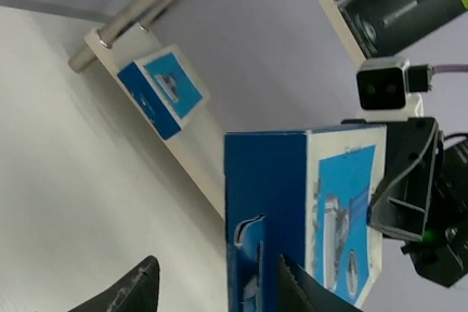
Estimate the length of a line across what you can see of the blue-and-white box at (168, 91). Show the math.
Actual span ~ 10.7 cm
Endpoints: (144, 57), (189, 120)
Span in pixels = sqrt((189 - 144)**2 + (120 - 57)**2) = 77 px
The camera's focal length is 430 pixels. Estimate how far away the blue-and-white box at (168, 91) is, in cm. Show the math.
Depth = focal length * actual span / span in pixels = 430 * 10.7 / 77 = 59.8 cm
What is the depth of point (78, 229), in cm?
49.0
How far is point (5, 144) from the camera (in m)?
0.458
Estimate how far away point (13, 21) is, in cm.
56.2
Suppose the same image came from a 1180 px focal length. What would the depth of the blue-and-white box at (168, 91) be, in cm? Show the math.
Depth = focal length * actual span / span in pixels = 1180 * 10.7 / 77 = 164.0 cm
